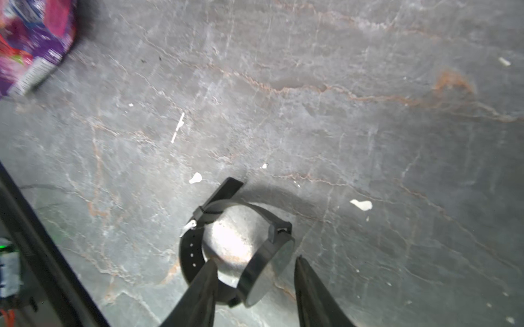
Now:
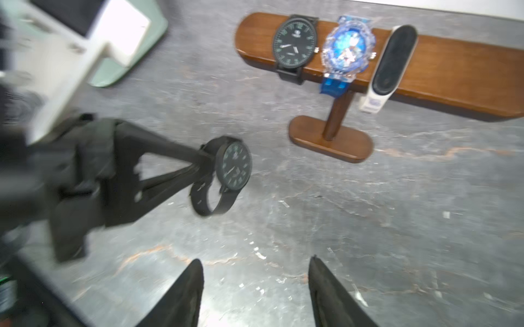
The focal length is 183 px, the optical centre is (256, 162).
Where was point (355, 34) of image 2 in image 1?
out of view
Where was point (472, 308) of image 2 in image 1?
out of view
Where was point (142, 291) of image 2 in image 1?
out of view
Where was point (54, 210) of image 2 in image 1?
moved
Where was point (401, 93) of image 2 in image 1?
out of view
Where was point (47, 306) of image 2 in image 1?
[64, 304]
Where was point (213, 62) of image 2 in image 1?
out of view
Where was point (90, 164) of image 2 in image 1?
moved
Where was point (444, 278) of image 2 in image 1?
out of view
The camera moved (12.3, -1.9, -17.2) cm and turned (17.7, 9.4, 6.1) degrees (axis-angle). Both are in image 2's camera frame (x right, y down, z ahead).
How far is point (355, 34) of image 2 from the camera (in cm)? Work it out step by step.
In image 1: out of view, so can't triangulate
Depth ≈ 14.2 cm
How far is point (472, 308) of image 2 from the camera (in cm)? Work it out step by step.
In image 1: out of view, so can't triangulate
Depth ≈ 19.8 cm
